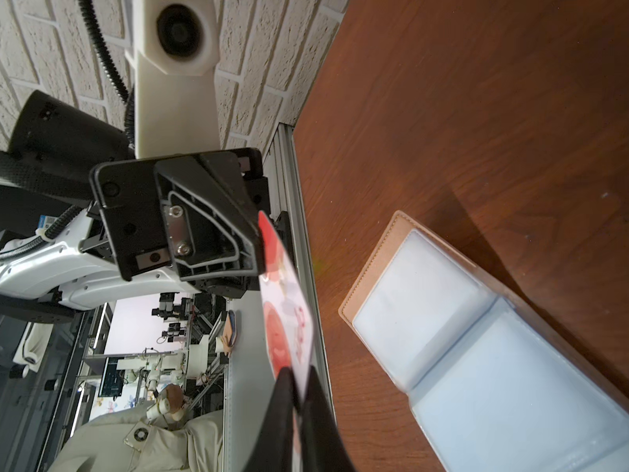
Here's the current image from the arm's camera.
Prompt: I want to know how far pixel 596,268 is from the camera. (in cm)
Response: 12.6 cm

Prompt: I want to know how far pixel 173,191 is from the camera. (in cm)
Response: 14.2 cm

Prompt: I want to know how far pixel 105,194 is from the camera. (in cm)
Response: 14.2 cm

